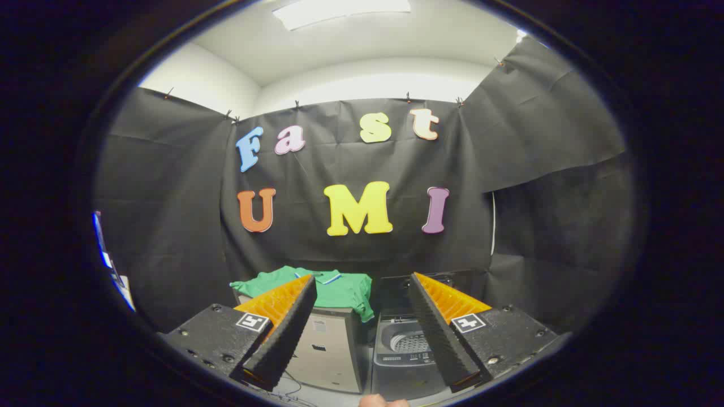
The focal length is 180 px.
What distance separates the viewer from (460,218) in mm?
987

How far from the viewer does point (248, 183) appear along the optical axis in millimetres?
1074

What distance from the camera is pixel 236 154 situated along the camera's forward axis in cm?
109.7

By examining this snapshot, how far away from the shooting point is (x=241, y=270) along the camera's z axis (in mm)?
1005

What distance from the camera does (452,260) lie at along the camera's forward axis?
3.202 ft

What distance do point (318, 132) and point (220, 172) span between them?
83.4 cm

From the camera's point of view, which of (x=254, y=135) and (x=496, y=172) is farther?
(x=254, y=135)

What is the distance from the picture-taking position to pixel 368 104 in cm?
108.8

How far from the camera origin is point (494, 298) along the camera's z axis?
71.4 cm

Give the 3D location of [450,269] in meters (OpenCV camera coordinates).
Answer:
(0.511, 0.445, 0.972)

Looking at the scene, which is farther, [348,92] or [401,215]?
[348,92]

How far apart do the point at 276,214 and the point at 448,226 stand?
105.7 centimetres

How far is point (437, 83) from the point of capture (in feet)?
3.923

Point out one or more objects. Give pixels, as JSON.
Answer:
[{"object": "floor", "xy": [317, 396]}]

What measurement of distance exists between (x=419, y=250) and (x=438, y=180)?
18.89 inches

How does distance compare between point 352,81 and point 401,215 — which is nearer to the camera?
point 401,215

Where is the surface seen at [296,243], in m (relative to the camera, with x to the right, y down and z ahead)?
(-0.429, 0.264, 1.031)

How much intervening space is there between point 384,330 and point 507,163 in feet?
3.657
